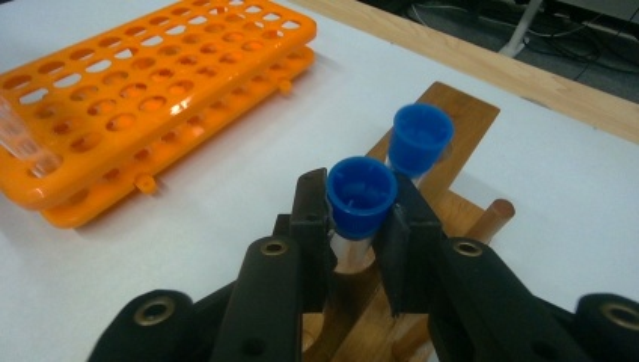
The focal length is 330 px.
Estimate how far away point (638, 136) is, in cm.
29.5
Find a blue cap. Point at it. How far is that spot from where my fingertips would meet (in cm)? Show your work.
Where the fingertips would meet: pixel (344, 199), depth ~ 11.2 cm
Blue cap: pixel (360, 183), depth ~ 8.6 cm
Ahead = object depth - fingertip depth = 8.6 - 11.2 = -2.6 cm
Right of the fingertips ~ 0.2 cm
Down from the fingertips ~ -0.6 cm
Total distance = sqrt(ahead**2 + right**2 + down**2) = sqrt((-2.6)**2 + 0.2**2 + (-0.6)**2) = 2.7 cm
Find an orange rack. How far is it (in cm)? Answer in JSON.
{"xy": [121, 101], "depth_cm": 21.1}
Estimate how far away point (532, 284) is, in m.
0.190
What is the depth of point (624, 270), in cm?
19.6
